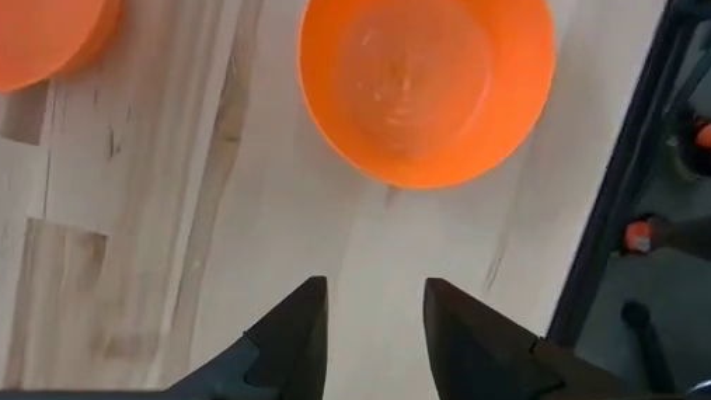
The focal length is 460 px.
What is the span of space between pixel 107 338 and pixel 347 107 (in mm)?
198

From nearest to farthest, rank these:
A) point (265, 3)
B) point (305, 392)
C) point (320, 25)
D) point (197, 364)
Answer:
point (305, 392), point (320, 25), point (265, 3), point (197, 364)

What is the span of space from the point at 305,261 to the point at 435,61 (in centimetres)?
13.7

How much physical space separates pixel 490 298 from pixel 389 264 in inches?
2.76

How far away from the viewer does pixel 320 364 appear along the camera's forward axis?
88 mm

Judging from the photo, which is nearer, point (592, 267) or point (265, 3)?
point (265, 3)

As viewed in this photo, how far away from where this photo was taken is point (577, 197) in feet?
0.93

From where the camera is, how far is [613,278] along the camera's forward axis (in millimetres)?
1166

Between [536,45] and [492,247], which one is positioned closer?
[536,45]

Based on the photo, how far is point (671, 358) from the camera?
1.22 m

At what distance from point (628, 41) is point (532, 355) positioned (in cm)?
27.0

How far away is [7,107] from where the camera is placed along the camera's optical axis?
0.781 ft

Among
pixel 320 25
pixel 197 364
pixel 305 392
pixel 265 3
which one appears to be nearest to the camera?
pixel 305 392

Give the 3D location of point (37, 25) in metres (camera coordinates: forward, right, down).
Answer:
(0.231, -0.164, -0.090)

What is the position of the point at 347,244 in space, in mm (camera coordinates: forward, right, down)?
(272, -5, 27)

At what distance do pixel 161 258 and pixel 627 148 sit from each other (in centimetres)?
28.8

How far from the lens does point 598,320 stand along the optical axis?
1.18 metres

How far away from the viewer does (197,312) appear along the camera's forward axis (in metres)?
0.27

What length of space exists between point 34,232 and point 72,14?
0.394 feet

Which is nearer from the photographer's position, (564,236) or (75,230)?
(75,230)

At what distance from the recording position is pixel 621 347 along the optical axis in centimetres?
119.9

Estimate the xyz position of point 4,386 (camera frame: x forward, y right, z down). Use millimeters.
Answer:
(259, -212, 112)

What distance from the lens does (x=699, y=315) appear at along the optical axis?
3.964ft
